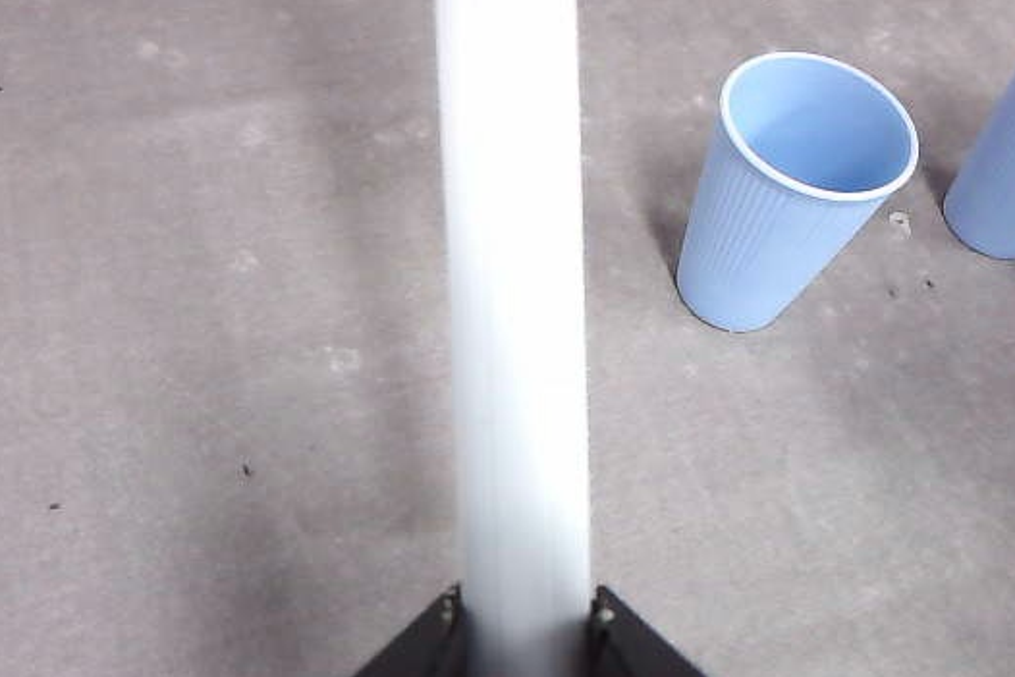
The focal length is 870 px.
Q: Camera-to-cup at pixel (811, 141) range in inches? Tell me briefly.
A: Roughly 15.7 in.
Q: How wide is the cup at pixel (811, 141) from the gripper's point of view in inches? Tell me briefly.
A: 2.8 in
